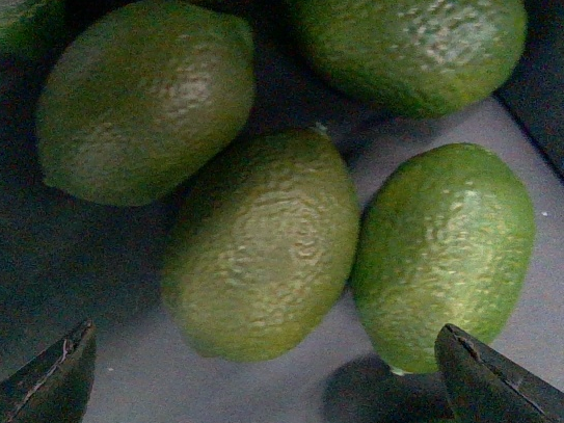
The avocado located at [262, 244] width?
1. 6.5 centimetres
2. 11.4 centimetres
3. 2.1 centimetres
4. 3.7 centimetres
1
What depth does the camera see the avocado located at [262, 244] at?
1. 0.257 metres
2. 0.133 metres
2
